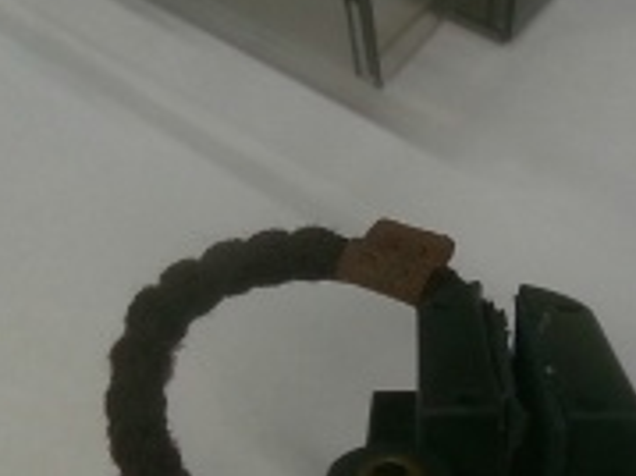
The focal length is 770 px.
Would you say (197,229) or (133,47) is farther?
(133,47)

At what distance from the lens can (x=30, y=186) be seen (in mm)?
242

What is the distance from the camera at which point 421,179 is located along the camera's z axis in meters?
0.23

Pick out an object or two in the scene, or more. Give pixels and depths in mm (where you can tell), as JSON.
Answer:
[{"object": "small tan tag", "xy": [392, 257], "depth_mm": 99}, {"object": "braided hair tie", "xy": [186, 403]}]

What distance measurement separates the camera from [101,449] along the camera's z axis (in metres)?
0.19

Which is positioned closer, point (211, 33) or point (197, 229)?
point (197, 229)

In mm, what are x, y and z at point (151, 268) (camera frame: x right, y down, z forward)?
(-45, 9, 221)

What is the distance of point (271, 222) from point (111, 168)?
54 millimetres

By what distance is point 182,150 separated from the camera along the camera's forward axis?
24.4 centimetres

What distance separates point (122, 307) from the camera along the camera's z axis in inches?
8.44

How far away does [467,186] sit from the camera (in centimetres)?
22.4

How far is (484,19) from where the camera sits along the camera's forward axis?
0.25 m

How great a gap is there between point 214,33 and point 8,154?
0.250 feet

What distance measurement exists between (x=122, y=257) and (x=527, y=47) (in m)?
0.14

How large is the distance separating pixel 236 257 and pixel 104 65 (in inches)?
7.43

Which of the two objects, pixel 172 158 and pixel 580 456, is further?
pixel 172 158

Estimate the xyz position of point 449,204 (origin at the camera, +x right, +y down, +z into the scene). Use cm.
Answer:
(3.8, -1.0, 22.1)

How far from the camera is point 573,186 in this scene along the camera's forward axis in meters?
0.22
